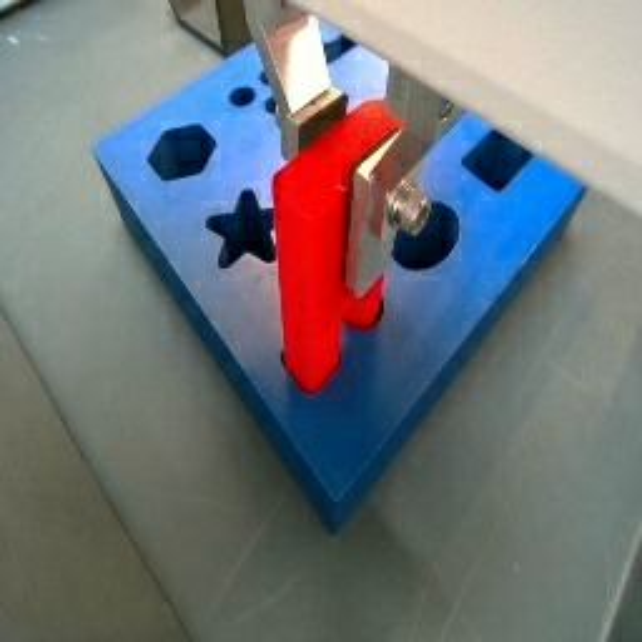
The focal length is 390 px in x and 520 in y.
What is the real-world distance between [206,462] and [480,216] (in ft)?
0.600

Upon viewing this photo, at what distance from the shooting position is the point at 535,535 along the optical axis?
193 millimetres

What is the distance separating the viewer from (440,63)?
7.1 cm

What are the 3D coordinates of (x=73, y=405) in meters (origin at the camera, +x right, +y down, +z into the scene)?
(-0.140, 0.036, 0.228)

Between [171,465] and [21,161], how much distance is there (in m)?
0.255

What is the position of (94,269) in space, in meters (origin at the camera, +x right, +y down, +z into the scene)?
(-0.153, -0.028, 0.272)

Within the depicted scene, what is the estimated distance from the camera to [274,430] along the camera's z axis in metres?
0.186

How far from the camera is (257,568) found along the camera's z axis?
0.623 ft

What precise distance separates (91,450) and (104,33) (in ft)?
1.158

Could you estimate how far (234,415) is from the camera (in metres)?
0.224

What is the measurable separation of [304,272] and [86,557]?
0.454 ft

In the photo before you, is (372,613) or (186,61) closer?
(372,613)

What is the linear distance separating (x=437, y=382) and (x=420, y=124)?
0.108 metres

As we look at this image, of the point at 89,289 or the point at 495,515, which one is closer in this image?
the point at 495,515

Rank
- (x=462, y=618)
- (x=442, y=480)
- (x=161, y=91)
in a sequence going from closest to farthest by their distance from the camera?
1. (x=462, y=618)
2. (x=442, y=480)
3. (x=161, y=91)

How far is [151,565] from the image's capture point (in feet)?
0.629

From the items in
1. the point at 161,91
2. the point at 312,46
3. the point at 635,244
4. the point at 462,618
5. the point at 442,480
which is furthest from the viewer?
the point at 161,91

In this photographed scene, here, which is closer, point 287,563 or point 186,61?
point 287,563

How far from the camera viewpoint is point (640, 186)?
0.058 metres

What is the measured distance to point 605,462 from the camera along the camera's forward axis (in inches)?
8.17

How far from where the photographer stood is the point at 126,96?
0.358 metres

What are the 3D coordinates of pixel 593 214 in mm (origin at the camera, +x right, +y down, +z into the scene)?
(204, -60, 284)
